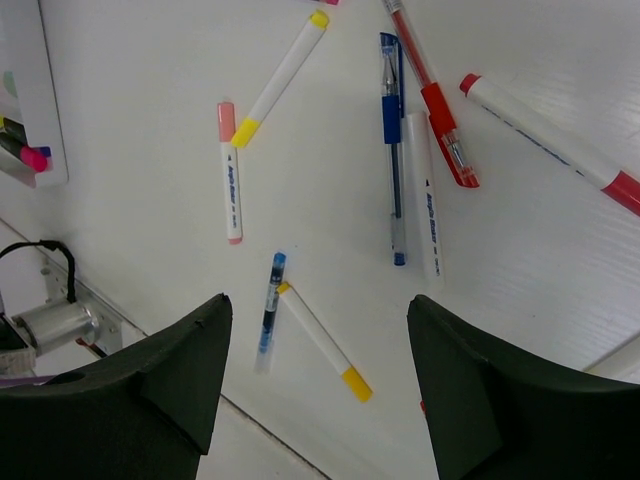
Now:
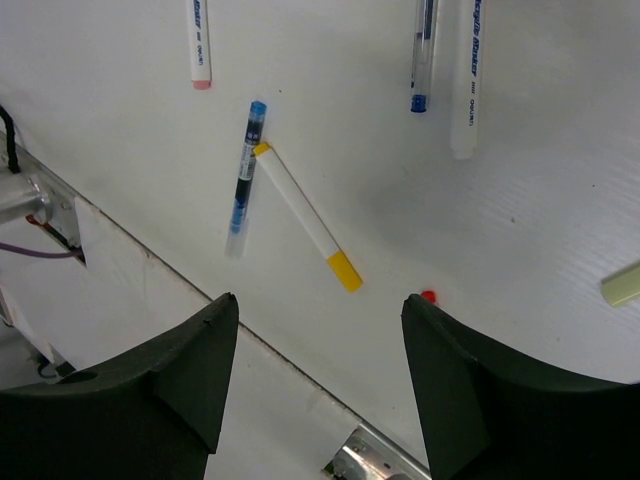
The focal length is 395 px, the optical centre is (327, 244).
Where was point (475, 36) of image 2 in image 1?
[431, 218]
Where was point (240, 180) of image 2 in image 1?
[266, 311]
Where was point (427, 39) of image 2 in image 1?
[399, 218]
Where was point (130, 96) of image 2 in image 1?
[176, 245]
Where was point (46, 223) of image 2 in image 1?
[93, 344]
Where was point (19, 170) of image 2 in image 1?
[75, 300]
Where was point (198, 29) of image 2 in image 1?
[233, 204]
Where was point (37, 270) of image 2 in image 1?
hidden
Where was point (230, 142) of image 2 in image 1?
[258, 281]
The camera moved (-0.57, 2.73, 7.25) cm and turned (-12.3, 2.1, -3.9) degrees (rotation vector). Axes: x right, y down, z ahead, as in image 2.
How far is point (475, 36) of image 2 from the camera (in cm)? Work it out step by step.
Same point in image 1: (431, 218)
Lens distortion: small
With the camera's turn undone = (431, 218) rotated by (12.3, -2.1, 3.9) degrees = (424, 138)
Parallax in y = 138 - 36 = 102 px
Pixels from centre = 138 - 244 = -106 px
Depth = (focal length · move down - pixels from centre · move ahead) / parallax = (395 · 2.73 - (-106) · 7.25) / 102 = (1078.35 - (-768.5)) / 102 = 1846.85 / 102 = 18.1 cm
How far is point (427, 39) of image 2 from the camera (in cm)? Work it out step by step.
Same point in image 1: (399, 218)
Lens distortion: small
With the camera's turn undone = (399, 218) rotated by (12.3, -2.1, 3.9) degrees = (391, 135)
Parallax in y = 135 - 39 = 96 px
Pixels from centre = 135 - 244 = -109 px
Depth = (focal length · move down - pixels from centre · move ahead) / parallax = (395 · 2.73 - (-109) · 7.25) / 96 = (1078.35 - (-790.25)) / 96 = 1868.6 / 96 = 19.5 cm
